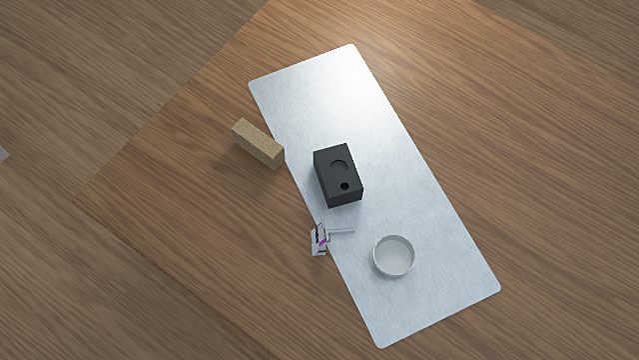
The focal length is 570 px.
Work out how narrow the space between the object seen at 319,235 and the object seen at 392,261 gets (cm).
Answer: 8.3 cm
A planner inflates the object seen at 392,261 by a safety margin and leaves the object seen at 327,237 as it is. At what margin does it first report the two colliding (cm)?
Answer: 4.6 cm
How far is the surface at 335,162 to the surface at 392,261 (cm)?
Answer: 20.6 cm
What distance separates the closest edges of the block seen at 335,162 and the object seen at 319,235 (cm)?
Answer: 4.2 cm
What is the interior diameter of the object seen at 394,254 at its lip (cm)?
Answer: 7.1 cm
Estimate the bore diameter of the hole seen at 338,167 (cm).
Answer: 3.3 cm
